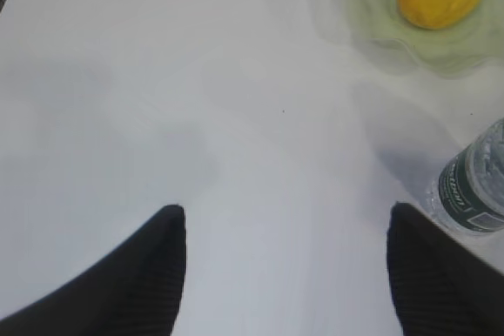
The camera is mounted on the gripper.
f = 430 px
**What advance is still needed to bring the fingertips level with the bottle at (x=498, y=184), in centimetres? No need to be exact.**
12cm or so.

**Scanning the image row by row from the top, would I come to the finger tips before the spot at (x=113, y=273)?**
Yes.

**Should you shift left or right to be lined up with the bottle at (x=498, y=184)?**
For the bottle at (x=498, y=184), it's right.

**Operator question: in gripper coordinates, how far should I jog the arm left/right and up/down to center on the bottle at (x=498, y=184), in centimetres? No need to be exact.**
Move the gripper 12cm right and 5cm down.

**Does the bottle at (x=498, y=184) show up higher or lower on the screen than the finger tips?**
In the frame, the bottle at (x=498, y=184) appears higher than the finger tips.

